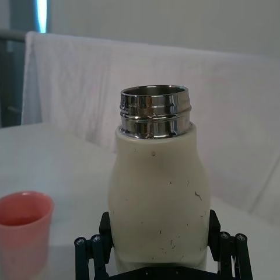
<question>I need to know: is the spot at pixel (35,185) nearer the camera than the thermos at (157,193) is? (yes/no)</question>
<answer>no</answer>
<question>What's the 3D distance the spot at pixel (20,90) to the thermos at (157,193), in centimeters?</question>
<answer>123.9</answer>
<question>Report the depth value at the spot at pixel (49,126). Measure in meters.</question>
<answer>0.811</answer>
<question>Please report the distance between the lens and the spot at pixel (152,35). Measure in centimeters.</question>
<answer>89.4</answer>
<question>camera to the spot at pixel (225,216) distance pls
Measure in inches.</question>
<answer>17.3</answer>
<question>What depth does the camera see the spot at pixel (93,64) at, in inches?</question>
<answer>29.3</answer>
